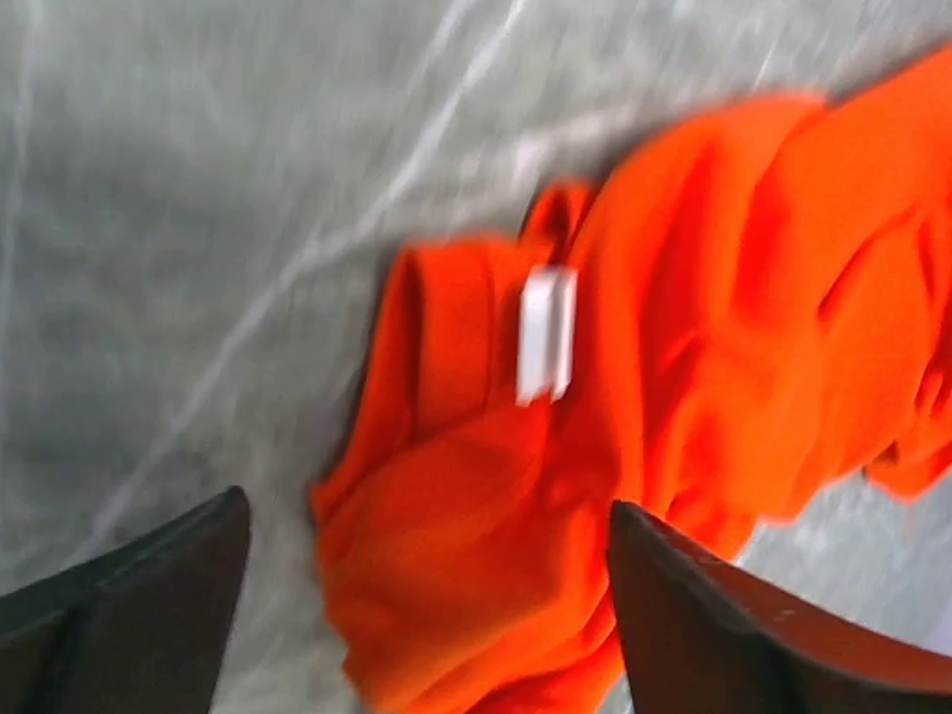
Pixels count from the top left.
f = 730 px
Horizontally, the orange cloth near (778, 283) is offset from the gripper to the right.
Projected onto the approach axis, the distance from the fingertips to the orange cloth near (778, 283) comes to 2.9 inches.
